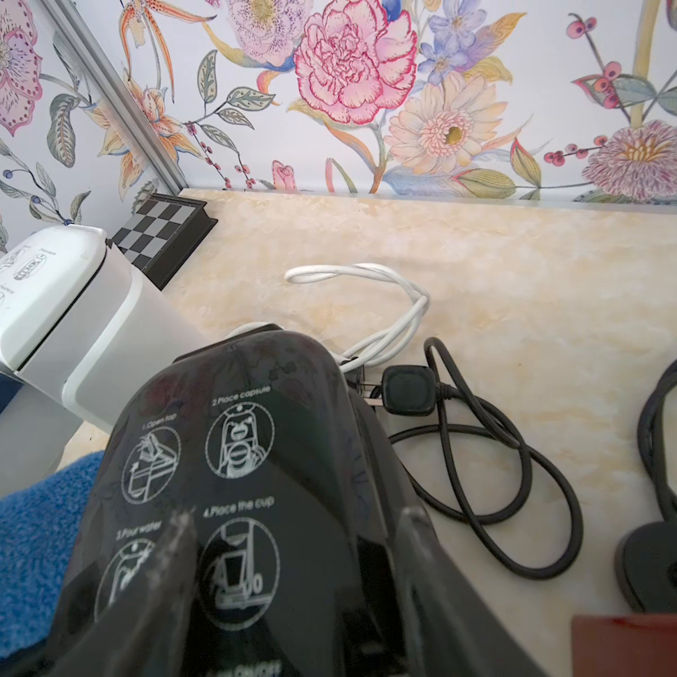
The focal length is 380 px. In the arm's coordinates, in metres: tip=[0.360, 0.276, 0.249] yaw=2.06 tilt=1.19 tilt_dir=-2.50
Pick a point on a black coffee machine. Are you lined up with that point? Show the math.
Black coffee machine: pixel (246, 469)
Spot straight below the gripper: (296, 540)
Offset right in the picture ≈ -0.012 m
Offset up in the picture ≈ 0.016 m
Picture right, in the arm's axes = (cos(yaw), sin(yaw)) = (cos(2.06), sin(2.06)) = (-0.470, 0.883)
Picture up, in the arm's axes = (-sin(yaw), cos(yaw)) = (-0.883, -0.470)
Move = offset right * picture right + offset up * picture up = -0.012 * (-0.470, 0.883) + 0.016 * (-0.883, -0.470) = (-0.008, -0.018) m
New position = tip + move = (0.360, 0.276) + (-0.008, -0.018) = (0.352, 0.258) m
Length of the move = sqrt((-0.008)^2 + (-0.018)^2) = 0.01970 m
Lined up (within 0.02 m)? 0.01970 < 0.02, so yes
